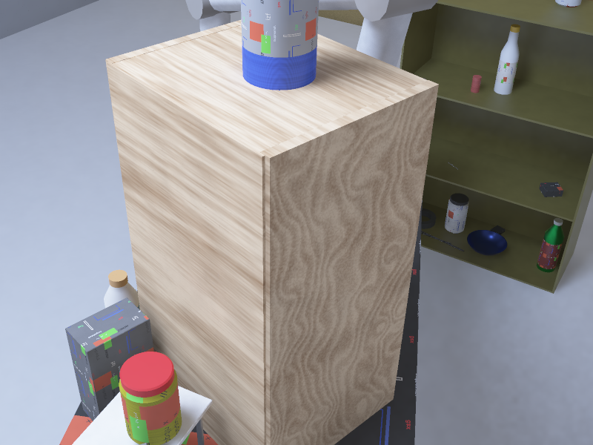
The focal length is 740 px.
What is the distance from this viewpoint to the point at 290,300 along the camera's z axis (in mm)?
861

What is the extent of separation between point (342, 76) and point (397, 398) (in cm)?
56.5

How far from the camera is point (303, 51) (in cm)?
83.2

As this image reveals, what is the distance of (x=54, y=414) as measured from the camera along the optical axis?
2.16 meters

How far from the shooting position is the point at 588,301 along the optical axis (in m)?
2.62

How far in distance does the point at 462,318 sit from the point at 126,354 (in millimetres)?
1677

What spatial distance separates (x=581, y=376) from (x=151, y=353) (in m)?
1.78

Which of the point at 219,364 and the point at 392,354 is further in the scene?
the point at 392,354

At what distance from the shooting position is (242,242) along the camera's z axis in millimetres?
822

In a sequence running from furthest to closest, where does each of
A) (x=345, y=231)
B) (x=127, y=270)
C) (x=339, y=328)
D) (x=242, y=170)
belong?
(x=127, y=270) > (x=339, y=328) > (x=345, y=231) > (x=242, y=170)

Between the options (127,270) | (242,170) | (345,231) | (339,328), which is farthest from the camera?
(127,270)

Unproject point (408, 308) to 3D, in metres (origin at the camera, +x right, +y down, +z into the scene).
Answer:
(0.208, 0.160, 1.369)

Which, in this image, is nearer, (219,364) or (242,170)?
(242,170)

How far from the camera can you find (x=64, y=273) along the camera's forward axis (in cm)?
268.6

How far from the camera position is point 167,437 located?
0.96m

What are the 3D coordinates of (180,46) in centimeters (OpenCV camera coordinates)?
(-14.9, -22.6, 94.8)

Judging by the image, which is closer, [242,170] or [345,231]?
[242,170]

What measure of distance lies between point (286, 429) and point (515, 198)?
5.870ft

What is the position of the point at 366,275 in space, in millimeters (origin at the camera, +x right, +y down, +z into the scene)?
(91, 69, 956)

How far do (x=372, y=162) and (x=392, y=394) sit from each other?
48.4cm

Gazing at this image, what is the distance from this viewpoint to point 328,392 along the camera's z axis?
1029 mm

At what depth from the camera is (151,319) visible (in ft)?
3.68

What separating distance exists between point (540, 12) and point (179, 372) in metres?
1.71
